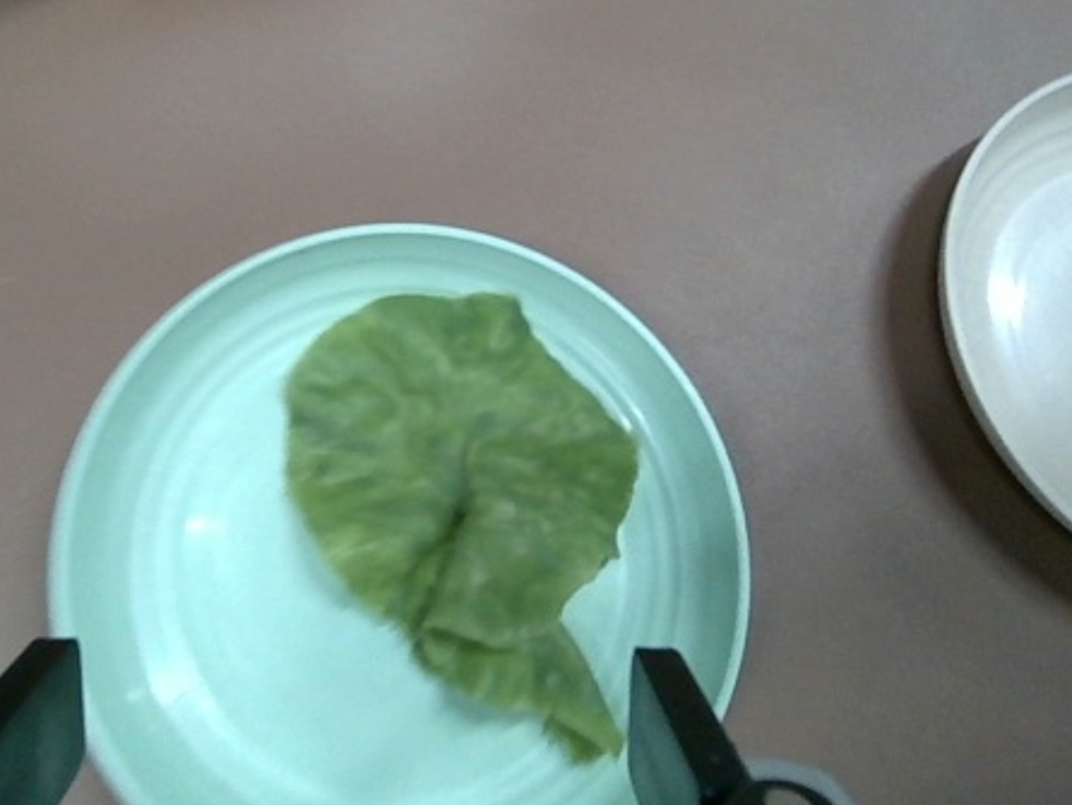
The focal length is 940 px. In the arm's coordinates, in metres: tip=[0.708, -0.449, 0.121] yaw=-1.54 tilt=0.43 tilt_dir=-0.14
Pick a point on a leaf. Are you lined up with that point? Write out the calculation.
Leaf: at (460, 474)
Where the gripper would land: (353, 679)
Gap right in the picture: about 0.032 m
Gap up in the picture: about 0.059 m
Picture right, in the arm's axes = (cos(yaw), sin(yaw)) = (cos(-1.54), sin(-1.54)) = (0.031, -1.000)
Picture up, in the arm's axes = (-sin(yaw), cos(yaw)) = (1.000, 0.031)
Move = gap right * picture right + gap up * picture up = 0.032 * (0.031, -1.000) + 0.059 * (1.000, 0.031) = (0.060, -0.030) m
Target = tip + move = (0.708, -0.449) + (0.060, -0.030) = (0.768, -0.479) m
Length of the move = sqrt(0.060^2 + (-0.030)^2) = 0.067 m
Lined up (within 0.02 m)? 0.067 >= 0.02, so no
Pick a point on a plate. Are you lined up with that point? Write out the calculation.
Plate: at (1063, 210)
Where the gripper would land: (353, 679)
Gap right in the picture: about 0.260 m
Gap up in the picture: about 0.157 m
Picture right, in the arm's axes = (cos(yaw), sin(yaw)) = (cos(-1.54), sin(-1.54)) = (0.031, -1.000)
Picture up, in the arm's axes = (-sin(yaw), cos(yaw)) = (1.000, 0.031)
Move = gap right * picture right + gap up * picture up = 0.260 * (0.031, -1.000) + 0.157 * (1.000, 0.031) = (0.165, -0.255) m
Target = tip + move = (0.708, -0.449) + (0.165, -0.255) = (0.873, -0.704) m
Length of the move = sqrt(0.165^2 + (-0.255)^2) = 0.304 m
Lined up (within 0.02 m)? 0.304 >= 0.02, so no
